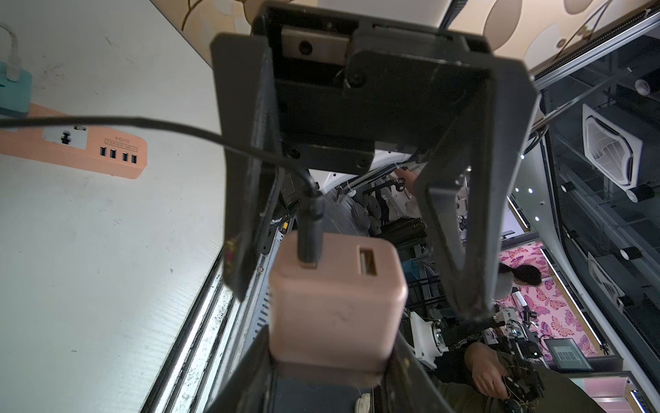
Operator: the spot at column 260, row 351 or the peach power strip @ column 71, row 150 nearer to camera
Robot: The spot at column 260, row 351 is closer.
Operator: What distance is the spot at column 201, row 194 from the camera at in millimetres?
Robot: 408mm, roughly.
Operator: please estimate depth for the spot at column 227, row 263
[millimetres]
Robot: It's roughly 77mm from the lens.
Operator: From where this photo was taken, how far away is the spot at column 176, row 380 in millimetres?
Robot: Maybe 288mm.
